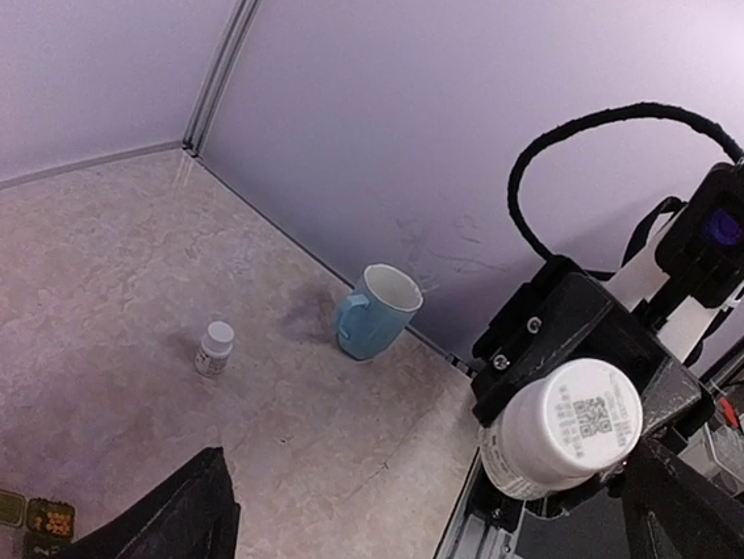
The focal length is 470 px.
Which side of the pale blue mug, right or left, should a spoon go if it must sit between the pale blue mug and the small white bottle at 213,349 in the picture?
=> Left
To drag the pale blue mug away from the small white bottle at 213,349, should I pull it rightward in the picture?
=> Yes
